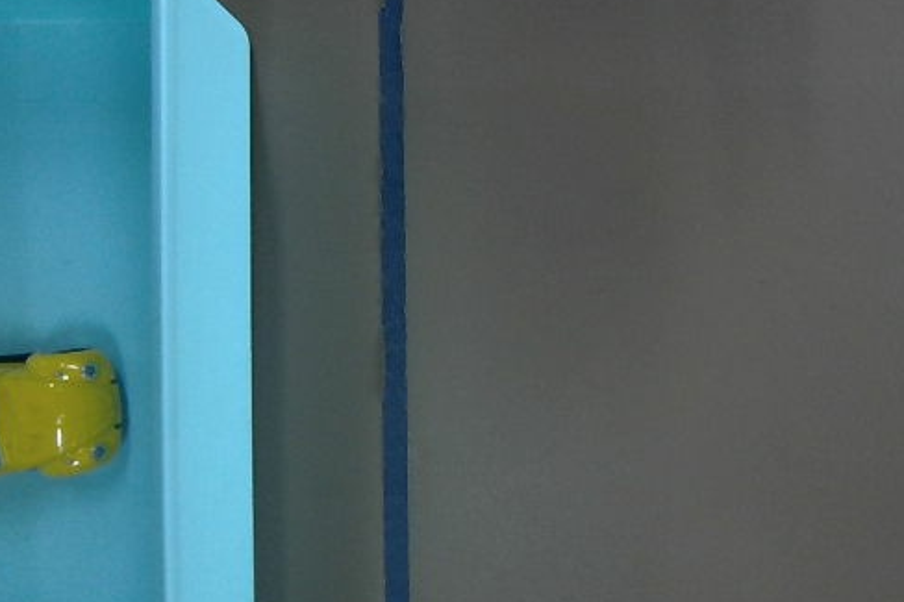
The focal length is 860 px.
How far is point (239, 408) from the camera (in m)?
0.33
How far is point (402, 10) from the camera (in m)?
0.35
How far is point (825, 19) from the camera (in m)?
0.36
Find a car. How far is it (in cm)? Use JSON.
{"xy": [43, 412], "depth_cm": 32.3}
